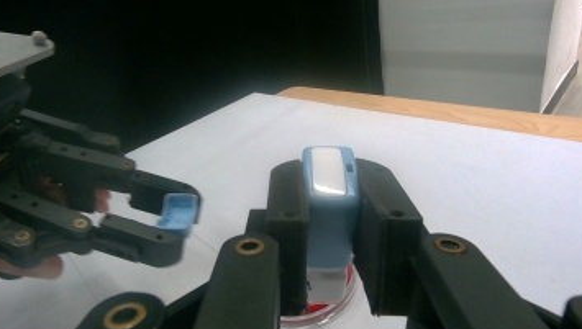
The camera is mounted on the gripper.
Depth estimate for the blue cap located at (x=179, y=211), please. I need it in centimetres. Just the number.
18.7
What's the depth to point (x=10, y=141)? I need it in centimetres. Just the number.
18.1
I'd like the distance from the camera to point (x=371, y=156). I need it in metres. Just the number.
0.391
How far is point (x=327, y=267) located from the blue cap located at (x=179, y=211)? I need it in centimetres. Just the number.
11.2
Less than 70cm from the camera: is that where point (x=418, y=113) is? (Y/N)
Y
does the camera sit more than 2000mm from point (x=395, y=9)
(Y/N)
N
